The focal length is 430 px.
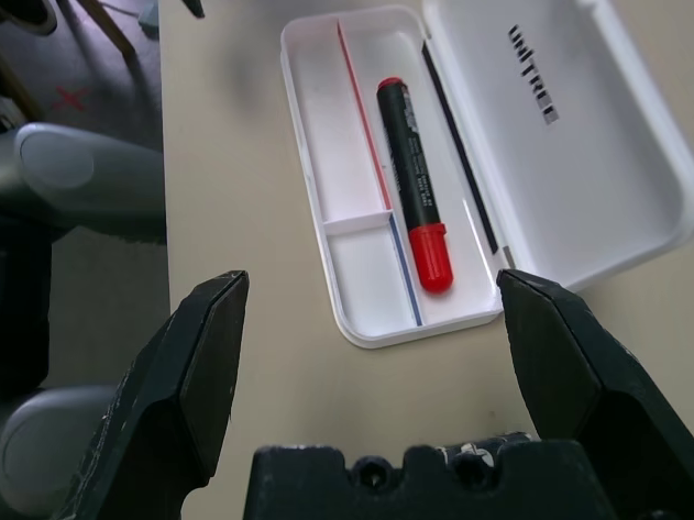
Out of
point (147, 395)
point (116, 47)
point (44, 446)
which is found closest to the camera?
point (147, 395)

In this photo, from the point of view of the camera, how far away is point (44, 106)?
115.8cm

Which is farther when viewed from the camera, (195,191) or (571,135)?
(195,191)

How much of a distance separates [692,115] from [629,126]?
0.149 m

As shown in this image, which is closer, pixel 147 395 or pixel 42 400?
pixel 147 395

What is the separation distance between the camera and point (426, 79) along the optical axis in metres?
0.258

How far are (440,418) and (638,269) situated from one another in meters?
0.131

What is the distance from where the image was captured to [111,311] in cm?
99.4

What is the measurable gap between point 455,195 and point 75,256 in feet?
3.550

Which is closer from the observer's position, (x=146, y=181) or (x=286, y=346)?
(x=286, y=346)

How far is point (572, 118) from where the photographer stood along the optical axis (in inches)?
6.92

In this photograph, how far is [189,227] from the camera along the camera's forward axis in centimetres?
22.9

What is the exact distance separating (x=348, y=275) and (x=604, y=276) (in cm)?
11.1

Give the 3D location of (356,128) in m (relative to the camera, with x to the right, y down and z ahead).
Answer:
(0.005, -0.076, 0.249)

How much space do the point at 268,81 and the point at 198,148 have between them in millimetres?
61

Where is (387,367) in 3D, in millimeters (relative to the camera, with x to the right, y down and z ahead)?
(19, 51, 207)

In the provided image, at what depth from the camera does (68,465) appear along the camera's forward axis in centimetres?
30.1

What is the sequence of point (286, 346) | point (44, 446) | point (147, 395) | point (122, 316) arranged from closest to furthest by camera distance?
point (147, 395), point (286, 346), point (44, 446), point (122, 316)

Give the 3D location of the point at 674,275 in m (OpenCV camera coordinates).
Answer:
(0.168, 0.008, 0.223)

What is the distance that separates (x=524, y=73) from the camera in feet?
0.656

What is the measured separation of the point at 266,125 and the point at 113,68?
4.034 feet

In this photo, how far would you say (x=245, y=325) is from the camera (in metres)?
0.211

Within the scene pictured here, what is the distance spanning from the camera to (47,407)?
1.008ft
